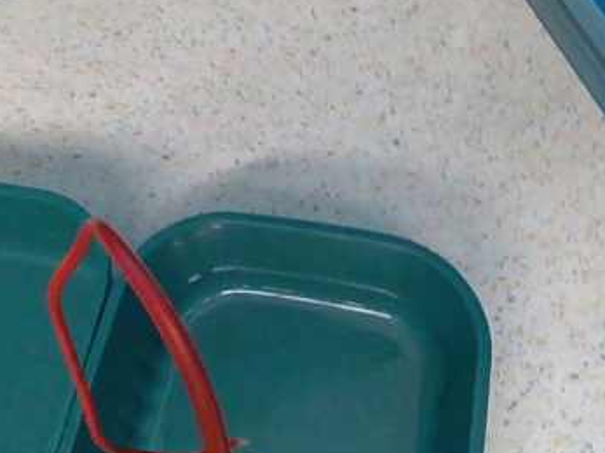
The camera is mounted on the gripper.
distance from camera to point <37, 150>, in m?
It's 0.418 metres away.
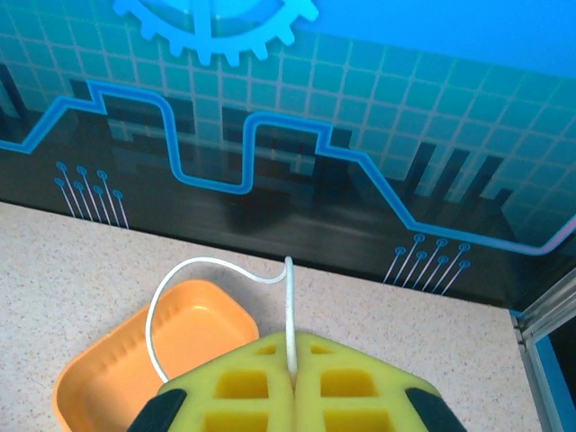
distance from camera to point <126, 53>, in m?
It's 0.437 metres away.
